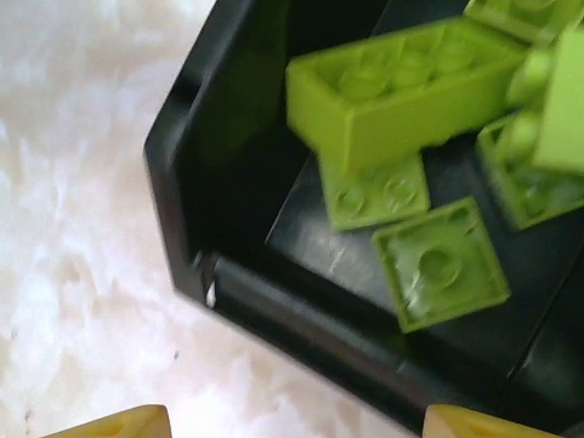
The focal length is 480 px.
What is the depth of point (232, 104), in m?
0.122
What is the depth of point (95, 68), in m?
0.212
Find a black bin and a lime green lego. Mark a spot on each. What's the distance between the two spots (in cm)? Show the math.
Black bin: at (573, 358), depth ~ 12.6 cm
Lime green lego: at (437, 256), depth ~ 14.7 cm
Difference across the image ~ 4.1 cm
Depth difference = 14.7 - 12.6 = 2.1 cm
Straight-line distance = sqrt(difference across the image**2 + depth difference**2) = sqrt(4.1**2 + 2.1**2) = 4.6 cm
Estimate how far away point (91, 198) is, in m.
0.208
